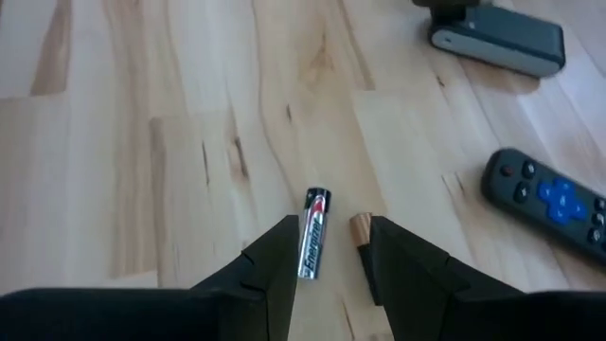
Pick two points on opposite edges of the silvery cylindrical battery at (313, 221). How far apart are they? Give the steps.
True span ≈ 4.8 cm
Edge pixels: (305, 277), (319, 188)
Apparent span = √((319 - 305)² + (277 - 188)²) = 90 px
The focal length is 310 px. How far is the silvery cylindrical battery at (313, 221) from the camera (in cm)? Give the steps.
Depth = focal length × true span / apparent span = 310 × 4.8 / 90 = 16.5 cm
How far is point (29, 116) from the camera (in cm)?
17.9
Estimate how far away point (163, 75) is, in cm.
20.0
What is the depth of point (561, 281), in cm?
18.2
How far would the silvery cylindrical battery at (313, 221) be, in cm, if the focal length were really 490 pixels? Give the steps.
Depth = focal length × true span / apparent span = 490 × 4.8 / 90 = 26.1 cm
